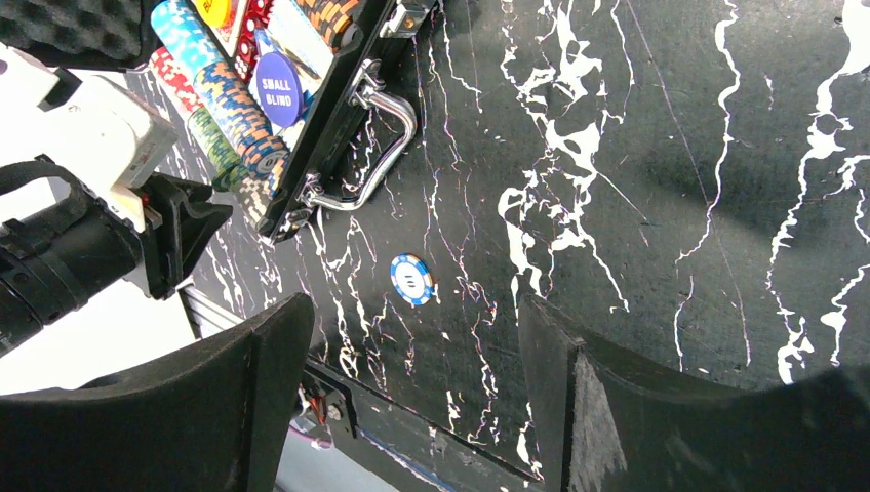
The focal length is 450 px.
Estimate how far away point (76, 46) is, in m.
0.376
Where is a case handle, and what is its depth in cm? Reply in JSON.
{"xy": [369, 96], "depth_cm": 25.2}
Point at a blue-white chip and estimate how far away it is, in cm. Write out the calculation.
Pixel: (408, 272)
Opposite edges: (397, 258), (426, 301)
Size in pixels = √((426 − 397)² + (301 − 258)²) = 52 px
True size ≈ 3.9 cm
Depth = focal length × true size / size in pixels = 450 × 3.9 / 52 = 33.8 cm
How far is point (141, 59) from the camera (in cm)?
40.4
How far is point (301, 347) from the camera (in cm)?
13.7
